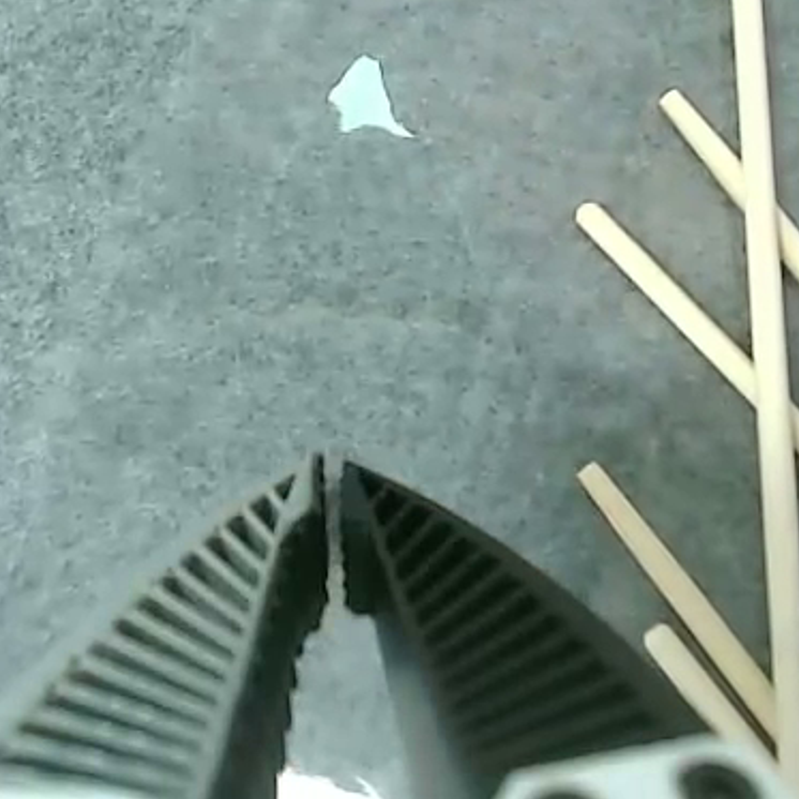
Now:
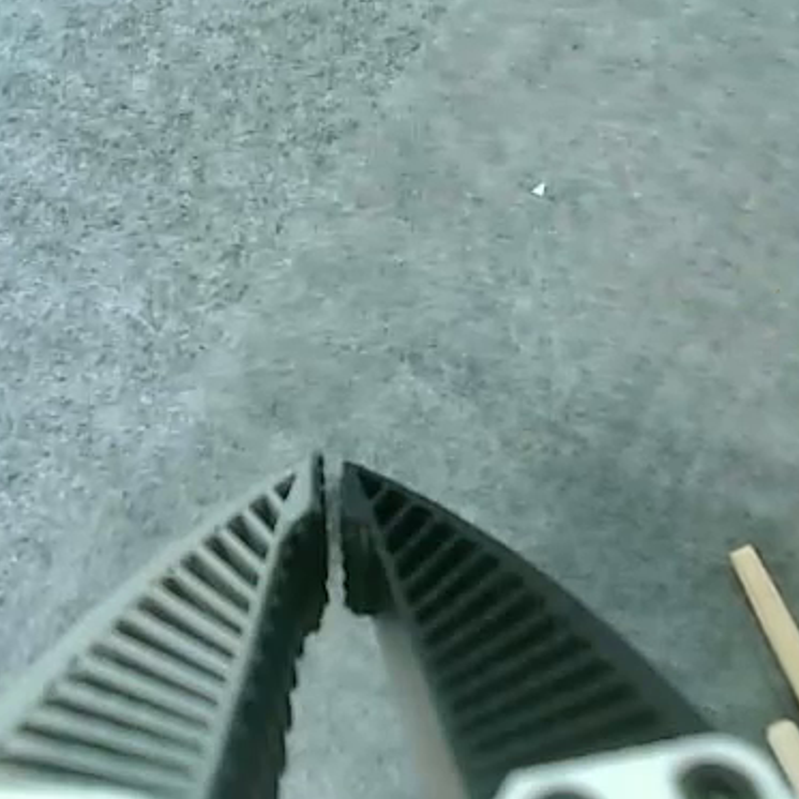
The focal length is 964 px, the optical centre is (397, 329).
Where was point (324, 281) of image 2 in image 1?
[143, 298]
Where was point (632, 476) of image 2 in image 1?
[476, 420]
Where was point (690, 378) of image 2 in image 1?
[512, 311]
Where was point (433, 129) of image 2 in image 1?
[221, 122]
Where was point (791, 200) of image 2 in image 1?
[577, 113]
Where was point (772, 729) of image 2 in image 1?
[648, 634]
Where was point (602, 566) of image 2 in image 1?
[462, 515]
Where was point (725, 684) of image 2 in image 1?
[599, 600]
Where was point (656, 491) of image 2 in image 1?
[501, 430]
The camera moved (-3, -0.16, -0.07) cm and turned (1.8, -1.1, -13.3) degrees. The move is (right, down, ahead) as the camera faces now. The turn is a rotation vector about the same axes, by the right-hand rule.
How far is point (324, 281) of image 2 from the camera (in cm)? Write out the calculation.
Match in image 1: (143, 298)
Lens distortion: small
Corrected for the turn = (143, 298) rotated by (-1.8, 1.1, 13.3) degrees = (173, 273)
Parallax in x = 173 − 324 = -151 px
Pixels from centre = 173 − 397 = -224 px
Depth = (focal length × move right − pixels from centre × move ahead) / parallax = (964 × (-3) − (-224) × (-0.07)) / (-151) = (-2892 − 15.68) / (-151) = -2907.68 / (-151) = 19.3 cm
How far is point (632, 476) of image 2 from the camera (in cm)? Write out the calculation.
Match in image 1: (476, 420)
Lens distortion: small
Corrected for the turn = (476, 420) rotated by (-1.8, 1.1, 13.3) degrees = (468, 469)
Parallax in x = 468 − 632 = -164 px
Pixels from centre = 468 − 397 = 71 px
Depth = (focal length × move right − pixels from centre × move ahead) / parallax = (964 × (-3) − 71 × (-0.07)) / (-164) = (-2892 − (-4.97)) / (-164) = -2887.03 / (-164) = 17.6 cm
